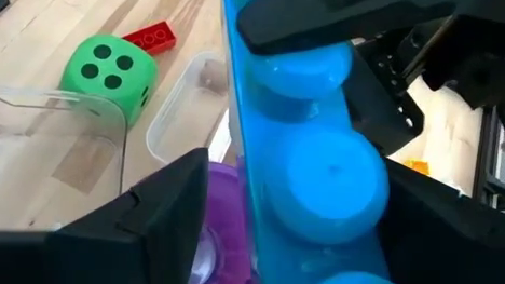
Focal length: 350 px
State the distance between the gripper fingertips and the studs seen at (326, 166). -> Roughly 1.4 in
